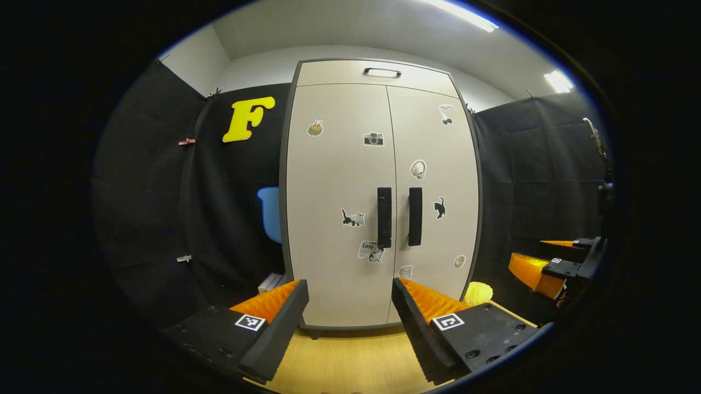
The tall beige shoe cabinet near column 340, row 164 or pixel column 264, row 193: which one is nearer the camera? tall beige shoe cabinet near column 340, row 164
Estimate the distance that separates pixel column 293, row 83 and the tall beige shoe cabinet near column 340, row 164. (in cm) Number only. 31.3
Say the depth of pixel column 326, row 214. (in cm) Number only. 36.9
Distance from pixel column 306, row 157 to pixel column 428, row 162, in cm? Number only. 28.0
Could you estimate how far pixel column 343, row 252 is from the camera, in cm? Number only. 37.4
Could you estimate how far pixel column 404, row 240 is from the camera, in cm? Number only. 37.2
